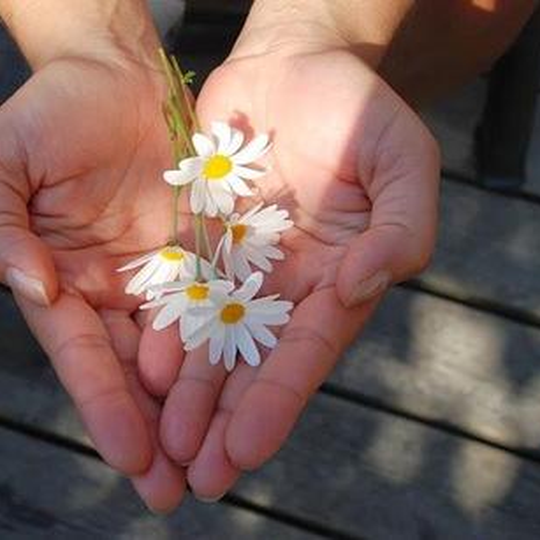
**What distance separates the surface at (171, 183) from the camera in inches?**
27.7

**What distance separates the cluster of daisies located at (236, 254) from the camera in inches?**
27.2

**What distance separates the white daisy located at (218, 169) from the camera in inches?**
27.8

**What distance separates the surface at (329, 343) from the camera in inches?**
26.0

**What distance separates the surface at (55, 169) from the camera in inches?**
27.4

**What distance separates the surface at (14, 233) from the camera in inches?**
25.9

